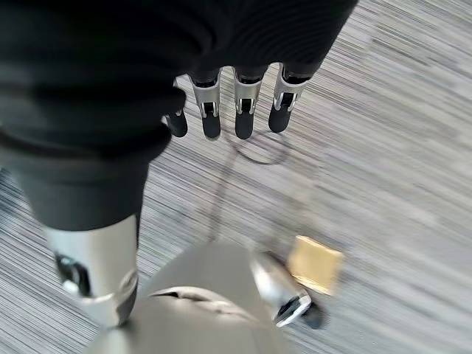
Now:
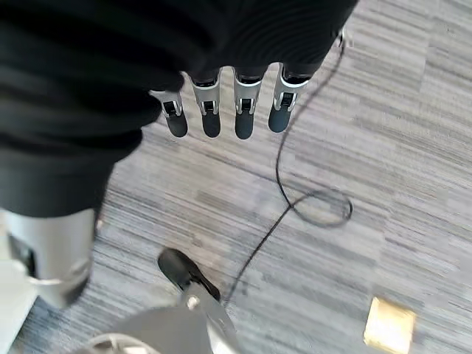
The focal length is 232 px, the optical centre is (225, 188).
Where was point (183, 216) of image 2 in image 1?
hidden
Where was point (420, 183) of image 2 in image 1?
[353, 140]
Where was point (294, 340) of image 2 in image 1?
hidden
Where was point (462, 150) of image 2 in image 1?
[395, 115]
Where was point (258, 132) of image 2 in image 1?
hidden
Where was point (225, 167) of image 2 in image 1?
hidden
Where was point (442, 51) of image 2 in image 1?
[387, 32]
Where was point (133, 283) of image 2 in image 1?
hidden
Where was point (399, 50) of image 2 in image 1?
[348, 28]
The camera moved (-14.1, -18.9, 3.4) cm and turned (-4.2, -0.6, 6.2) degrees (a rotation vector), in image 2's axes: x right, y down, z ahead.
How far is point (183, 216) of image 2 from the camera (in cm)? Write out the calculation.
In image 1: hidden, so can't triangulate
Depth by eye ≈ 56.3 cm
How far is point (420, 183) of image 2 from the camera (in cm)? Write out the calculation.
In image 1: (353, 140)
Lens distortion: small
With the camera's turn undone = (353, 140) rotated by (4.2, 0.6, -6.2) degrees = (352, 107)
Disparity in y = 107 − 183 = -76 px
Pixels from centre = 107 − 188 = -81 px
Depth = (focal length × move down − pixels from centre × move ahead) ÷ disparity = (232 × (-18.9) − (-81) × 3.4) ÷ (-76) = (-4384.8 − (-275.4)) ÷ (-76) = -4109.4 ÷ (-76) = 54.1 cm
